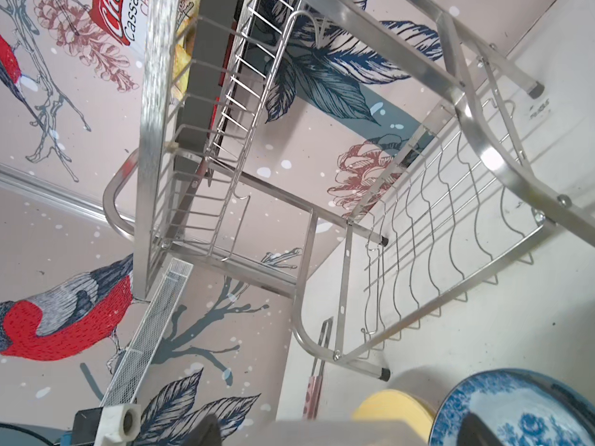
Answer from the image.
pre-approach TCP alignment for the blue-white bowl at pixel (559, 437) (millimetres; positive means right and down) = (128, 90)
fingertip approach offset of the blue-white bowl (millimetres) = 58
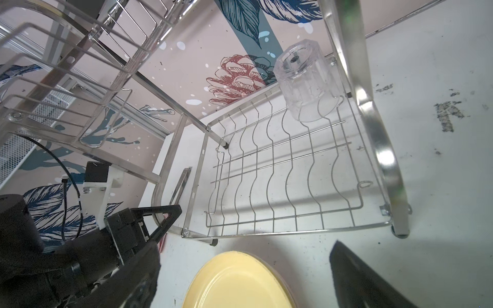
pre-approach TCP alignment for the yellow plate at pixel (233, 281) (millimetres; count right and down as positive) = (-16, 202)
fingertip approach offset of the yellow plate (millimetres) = 93
